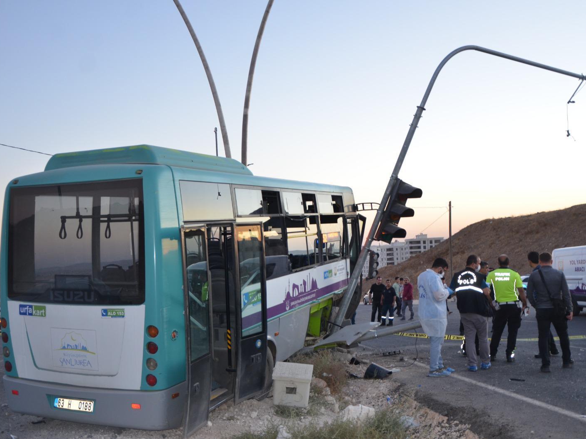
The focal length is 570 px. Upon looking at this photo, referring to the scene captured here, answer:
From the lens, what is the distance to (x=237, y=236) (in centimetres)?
741

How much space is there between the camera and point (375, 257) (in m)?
15.2

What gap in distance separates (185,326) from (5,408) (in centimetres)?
391

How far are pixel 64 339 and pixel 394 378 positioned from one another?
17.9 feet

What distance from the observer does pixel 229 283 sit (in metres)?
7.42

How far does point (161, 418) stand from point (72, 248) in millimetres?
2096

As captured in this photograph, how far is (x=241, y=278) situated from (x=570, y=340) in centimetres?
929

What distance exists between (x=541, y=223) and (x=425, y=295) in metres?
76.1

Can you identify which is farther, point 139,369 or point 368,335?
point 368,335

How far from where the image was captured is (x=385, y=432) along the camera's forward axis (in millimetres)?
6045

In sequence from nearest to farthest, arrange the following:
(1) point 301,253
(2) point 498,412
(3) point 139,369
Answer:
(3) point 139,369 → (2) point 498,412 → (1) point 301,253

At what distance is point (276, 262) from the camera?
8915 millimetres

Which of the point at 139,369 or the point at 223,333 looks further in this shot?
the point at 223,333

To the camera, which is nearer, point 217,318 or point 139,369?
point 139,369

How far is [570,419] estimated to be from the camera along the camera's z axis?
6512 millimetres

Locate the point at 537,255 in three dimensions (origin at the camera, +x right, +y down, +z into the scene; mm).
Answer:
(4696, 702, 10823)

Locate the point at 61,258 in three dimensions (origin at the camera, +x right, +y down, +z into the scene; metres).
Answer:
(-2.58, 0.43, 6.41)

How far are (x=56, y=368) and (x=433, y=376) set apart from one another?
232 inches

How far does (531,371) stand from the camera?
9402 millimetres

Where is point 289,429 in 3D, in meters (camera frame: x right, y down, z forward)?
(-0.04, 2.18, 5.92)

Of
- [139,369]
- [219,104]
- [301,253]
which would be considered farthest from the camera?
[219,104]

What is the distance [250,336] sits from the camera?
7.52 meters

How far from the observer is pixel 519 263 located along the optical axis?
68622mm
